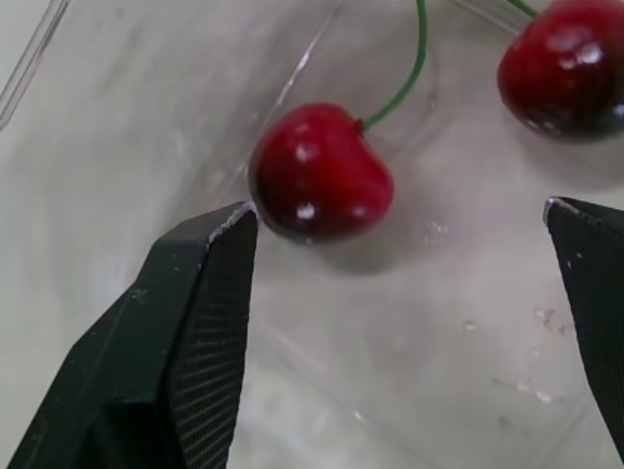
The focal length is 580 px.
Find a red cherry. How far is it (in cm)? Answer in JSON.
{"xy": [319, 184], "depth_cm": 12.9}
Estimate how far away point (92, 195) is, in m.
0.155
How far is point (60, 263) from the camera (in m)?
0.157
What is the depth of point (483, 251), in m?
0.134
